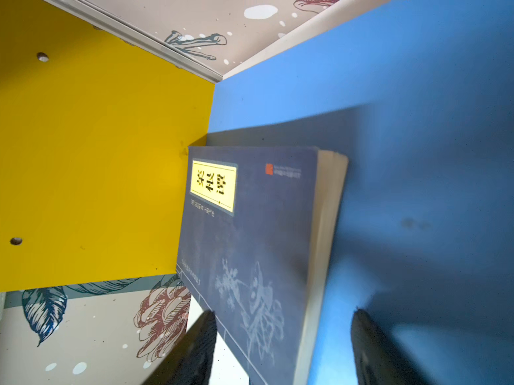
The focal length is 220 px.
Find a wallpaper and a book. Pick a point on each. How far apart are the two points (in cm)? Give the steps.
Wallpaper: pixel (218, 30), depth ≈ 44.7 cm
Book: pixel (262, 199), depth ≈ 13.2 cm
Offset across the image ≈ 33.3 cm
Depth offset = 44.7 − 13.2 = 31.5 cm
Distance = √(offset across the image² + depth offset²) = √(33.3² + 31.5²) = 45.8 cm
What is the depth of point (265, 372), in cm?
12.7
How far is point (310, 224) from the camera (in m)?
0.102
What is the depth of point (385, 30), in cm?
10.3
